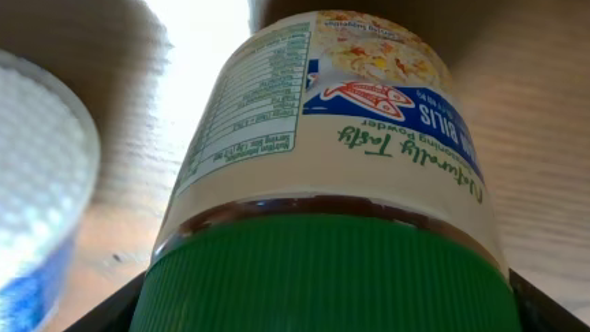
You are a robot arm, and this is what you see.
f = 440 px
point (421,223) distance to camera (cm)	7
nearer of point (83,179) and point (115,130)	point (83,179)
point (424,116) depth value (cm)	9
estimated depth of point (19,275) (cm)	13
